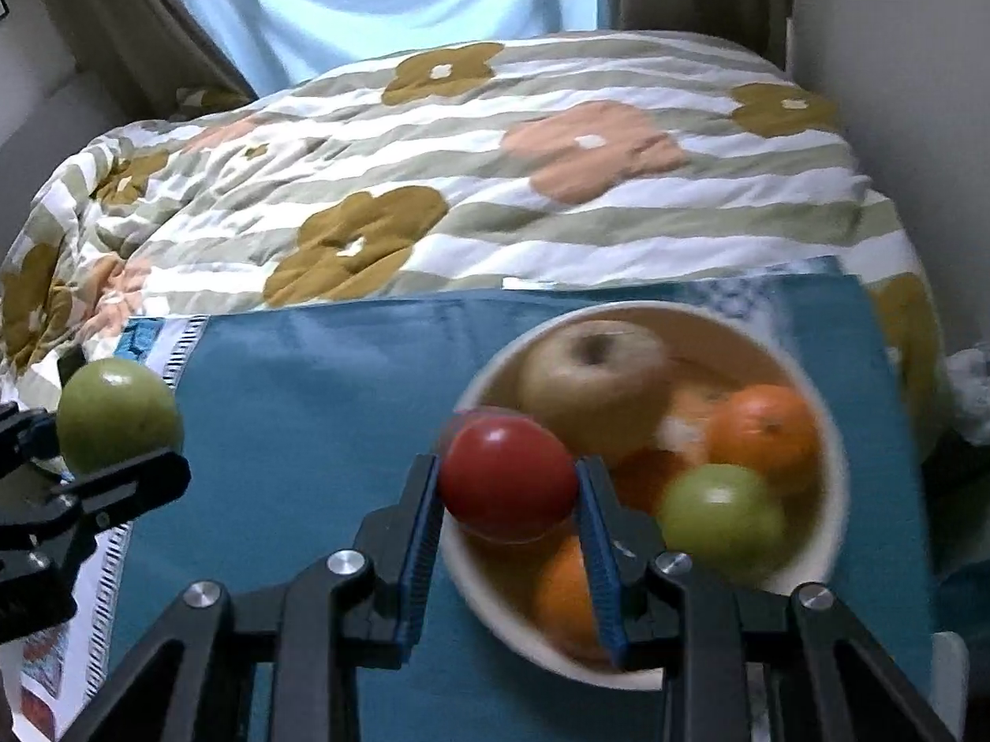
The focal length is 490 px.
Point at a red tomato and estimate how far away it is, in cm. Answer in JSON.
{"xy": [508, 482], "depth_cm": 10.2}
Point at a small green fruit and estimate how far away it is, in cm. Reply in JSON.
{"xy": [719, 515], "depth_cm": 16.0}
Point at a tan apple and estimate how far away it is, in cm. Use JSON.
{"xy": [595, 377], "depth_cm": 20.8}
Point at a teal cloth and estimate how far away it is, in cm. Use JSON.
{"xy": [314, 410], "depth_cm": 30.2}
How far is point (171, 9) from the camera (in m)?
0.963
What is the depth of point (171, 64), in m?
1.132
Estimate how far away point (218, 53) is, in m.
1.172
